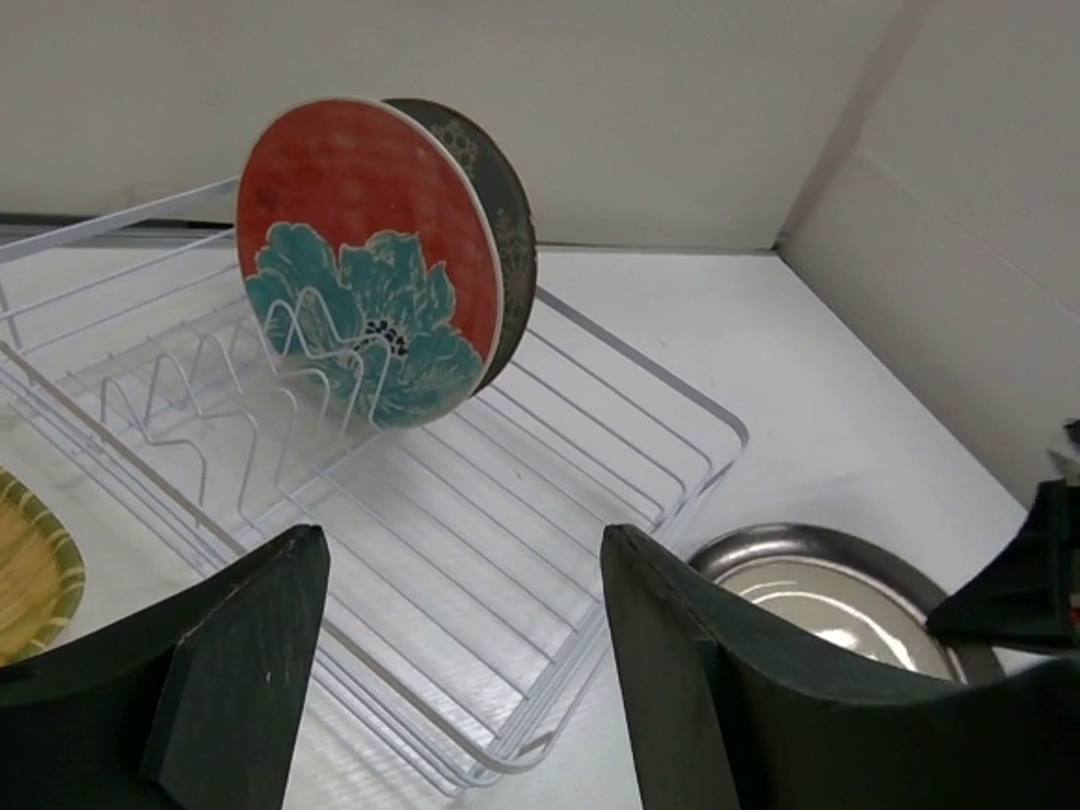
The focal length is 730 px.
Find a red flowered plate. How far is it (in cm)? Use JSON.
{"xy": [369, 265], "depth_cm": 47.2}
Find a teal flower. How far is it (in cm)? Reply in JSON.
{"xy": [369, 308], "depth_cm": 48.8}
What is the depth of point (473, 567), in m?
0.493
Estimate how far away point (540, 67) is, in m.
0.689
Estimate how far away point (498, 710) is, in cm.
42.7
